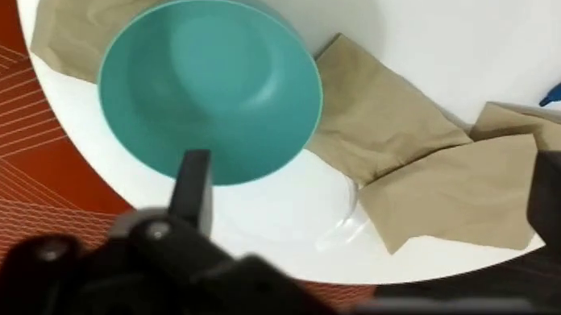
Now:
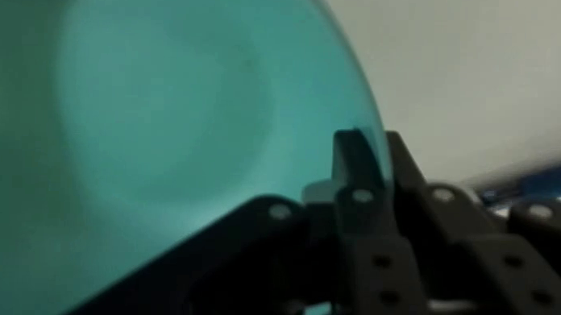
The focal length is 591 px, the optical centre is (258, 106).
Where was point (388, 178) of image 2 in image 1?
on the gripper
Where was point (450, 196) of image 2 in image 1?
on the gripper
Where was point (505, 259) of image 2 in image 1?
on the gripper
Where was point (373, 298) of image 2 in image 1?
on the gripper
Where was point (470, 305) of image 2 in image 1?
on the gripper
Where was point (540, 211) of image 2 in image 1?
on the gripper
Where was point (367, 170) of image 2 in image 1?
on the gripper
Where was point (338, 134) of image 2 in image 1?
on the gripper
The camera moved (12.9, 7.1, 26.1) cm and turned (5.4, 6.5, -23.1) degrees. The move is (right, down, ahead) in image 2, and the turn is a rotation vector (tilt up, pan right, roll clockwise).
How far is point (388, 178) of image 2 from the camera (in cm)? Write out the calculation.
Same point in image 1: it moves with the camera, so can't triangulate
Depth by eye: about 13.9 cm
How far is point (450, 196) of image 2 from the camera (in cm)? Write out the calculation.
Same point in image 1: it moves with the camera, so can't triangulate
Depth by eye: about 12.7 cm
